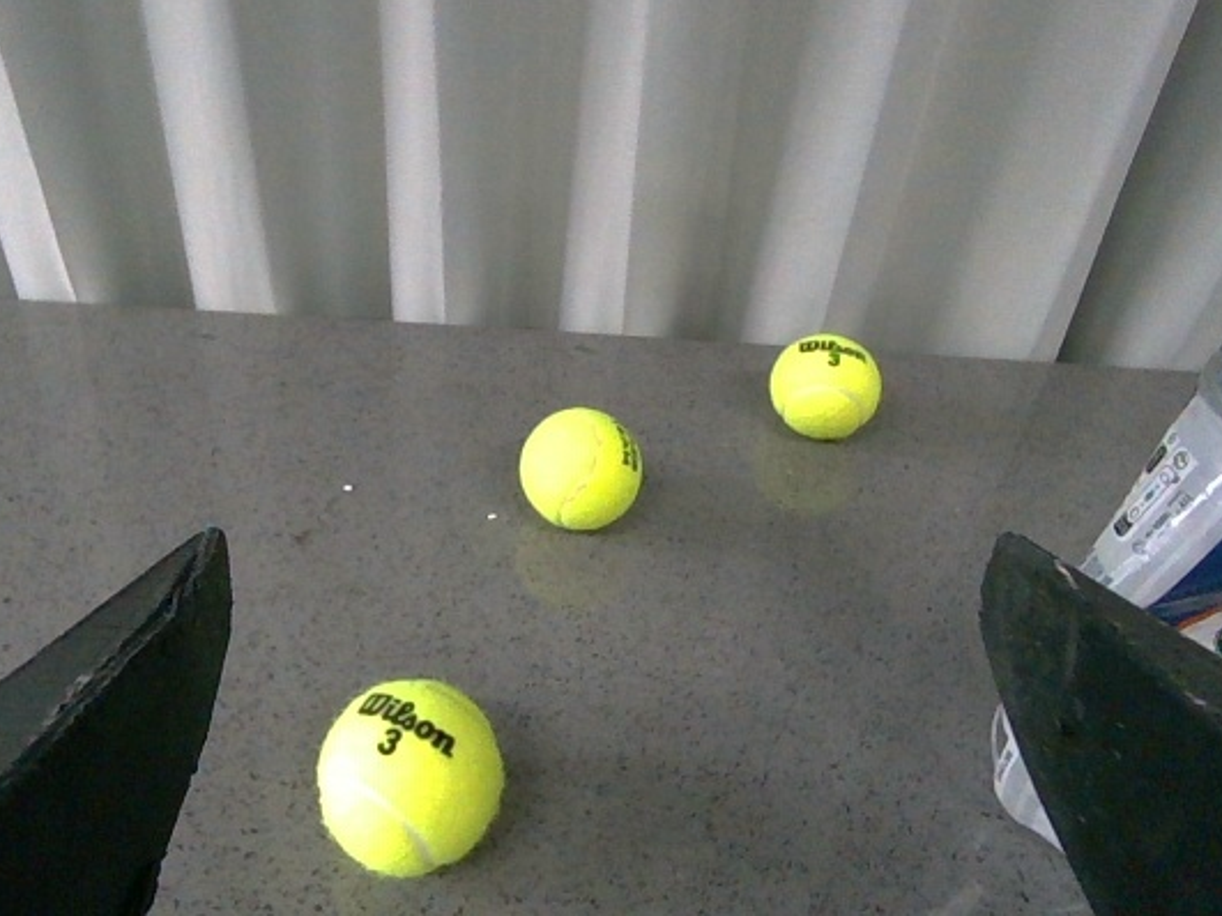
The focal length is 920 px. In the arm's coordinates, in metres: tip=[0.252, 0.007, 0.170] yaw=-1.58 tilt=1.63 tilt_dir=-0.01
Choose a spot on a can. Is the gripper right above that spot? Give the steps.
Can: at (1188, 514)
Spot straight below the gripper: below the image
Error right in the image ~ 0.204 m
Error up in the image ~ 0.153 m
Image right, in the arm's axes = (cos(yaw), sin(yaw)) = (cos(-1.58), sin(-1.58)) = (-0.009, -1.000)
Image up, in the arm's axes = (-sin(yaw), cos(yaw)) = (1.000, -0.009)
Move = error right * image right + error up * image up = 0.204 * (-0.009, -1.000) + 0.153 * (1.000, -0.009) = (0.151, -0.205) m
Target = tip + move = (0.252, 0.007) + (0.151, -0.205) = (0.403, -0.198) m
Length of the move = sqrt(0.151**2 + (-0.205)**2) = 0.255 m
Lined up (within 0.02 m)? 0.255 >= 0.02, so no
